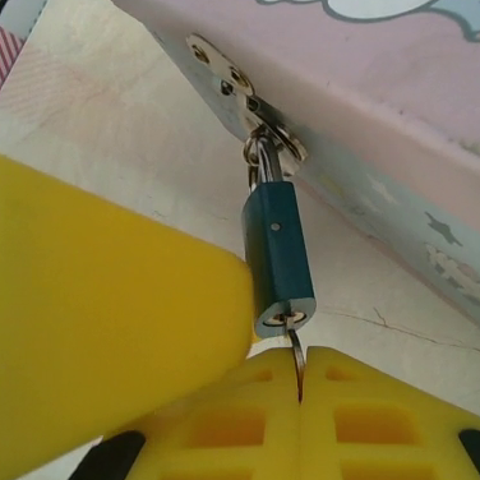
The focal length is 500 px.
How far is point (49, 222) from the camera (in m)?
0.053
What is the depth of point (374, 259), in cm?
17.6
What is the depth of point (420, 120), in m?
0.061
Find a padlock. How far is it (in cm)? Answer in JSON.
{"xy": [273, 232], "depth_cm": 9.4}
